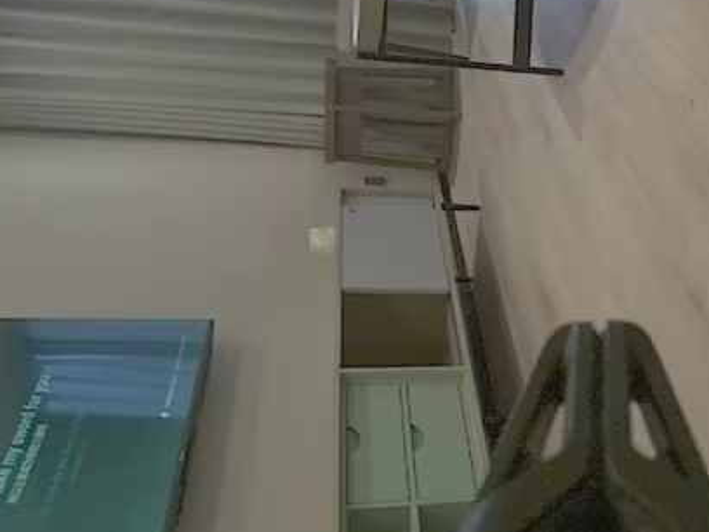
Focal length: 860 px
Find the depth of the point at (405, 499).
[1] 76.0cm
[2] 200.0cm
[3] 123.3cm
2
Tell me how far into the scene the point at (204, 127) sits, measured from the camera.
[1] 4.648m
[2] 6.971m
1
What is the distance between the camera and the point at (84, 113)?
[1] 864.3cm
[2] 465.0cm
2
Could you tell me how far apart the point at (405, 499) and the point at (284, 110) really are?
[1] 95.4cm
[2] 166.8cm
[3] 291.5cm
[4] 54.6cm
3
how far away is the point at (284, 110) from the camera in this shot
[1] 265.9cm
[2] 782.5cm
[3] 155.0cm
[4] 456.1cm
4
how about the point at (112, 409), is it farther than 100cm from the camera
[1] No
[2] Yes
2
